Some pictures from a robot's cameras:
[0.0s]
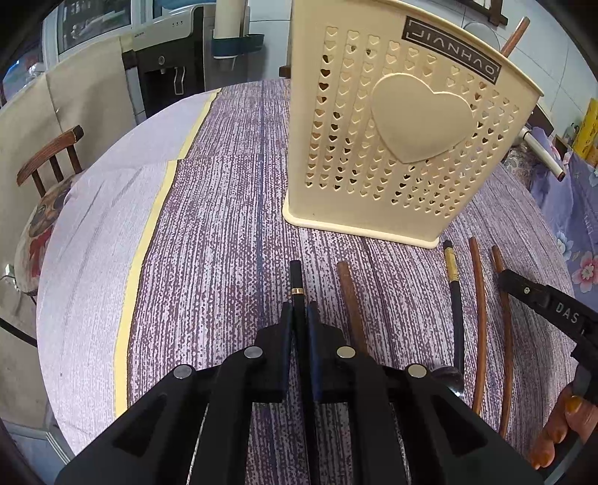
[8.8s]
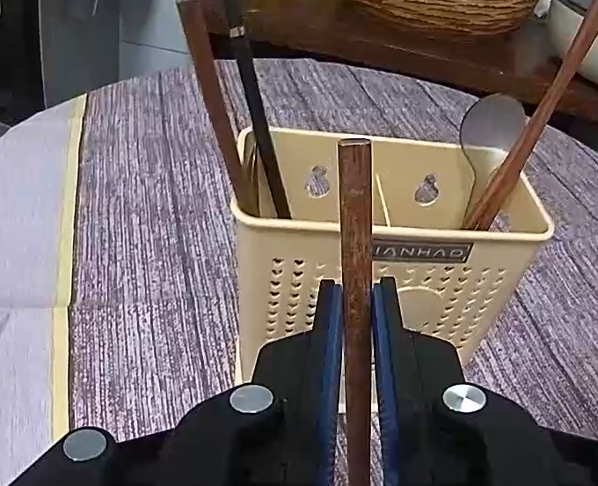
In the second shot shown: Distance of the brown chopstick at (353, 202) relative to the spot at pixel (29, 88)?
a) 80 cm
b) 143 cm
a
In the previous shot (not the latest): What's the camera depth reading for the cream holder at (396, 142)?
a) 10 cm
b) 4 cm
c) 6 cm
a
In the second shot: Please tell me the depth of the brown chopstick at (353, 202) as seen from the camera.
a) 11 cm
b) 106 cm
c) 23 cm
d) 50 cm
a
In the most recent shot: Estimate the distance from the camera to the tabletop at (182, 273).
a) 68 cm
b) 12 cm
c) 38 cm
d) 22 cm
c
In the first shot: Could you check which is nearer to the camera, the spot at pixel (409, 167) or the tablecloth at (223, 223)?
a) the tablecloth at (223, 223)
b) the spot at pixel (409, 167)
b
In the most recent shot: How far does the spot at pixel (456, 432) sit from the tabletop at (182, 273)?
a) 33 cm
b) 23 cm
a
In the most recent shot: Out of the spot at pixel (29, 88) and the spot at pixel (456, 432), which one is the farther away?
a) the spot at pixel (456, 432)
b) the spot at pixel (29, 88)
b
